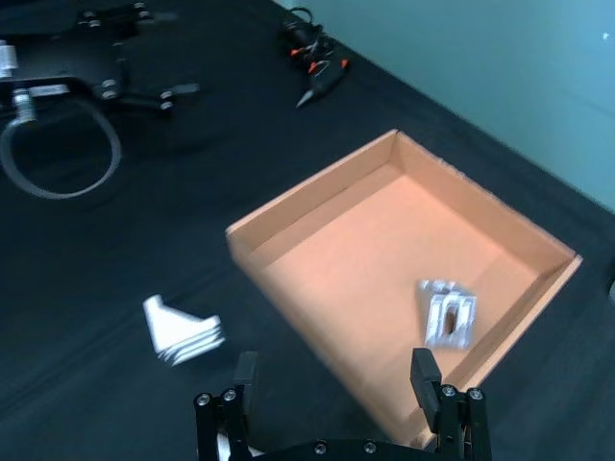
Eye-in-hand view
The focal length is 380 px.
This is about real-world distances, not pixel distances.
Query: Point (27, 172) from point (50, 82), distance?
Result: 13.6 cm
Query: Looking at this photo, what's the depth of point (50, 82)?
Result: 28.2 cm
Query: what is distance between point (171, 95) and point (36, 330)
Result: 20.9 cm
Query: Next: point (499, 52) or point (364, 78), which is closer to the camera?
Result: Point (364, 78)
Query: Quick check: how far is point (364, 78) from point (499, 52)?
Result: 32.1 cm
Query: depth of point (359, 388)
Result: 25.1 cm
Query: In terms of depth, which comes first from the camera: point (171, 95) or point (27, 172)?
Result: Point (171, 95)
